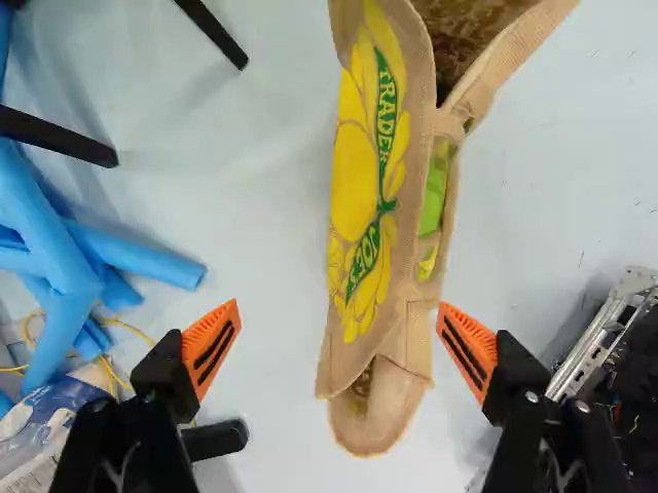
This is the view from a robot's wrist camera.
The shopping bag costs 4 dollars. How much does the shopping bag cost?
The shopping bag costs 4 dollars.
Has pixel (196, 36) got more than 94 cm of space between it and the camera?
no
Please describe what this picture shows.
A tan Trader Joe's bag with a yellow and green design lies on a pale surface between two orange gripper fingers, with blue tubes on the left and metal and black equipment on the right.
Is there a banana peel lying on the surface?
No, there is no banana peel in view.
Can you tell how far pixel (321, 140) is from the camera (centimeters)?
48.4
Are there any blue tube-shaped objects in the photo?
Yes, there are blue tube-shaped objects on the left side.
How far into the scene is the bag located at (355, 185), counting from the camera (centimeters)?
36.0
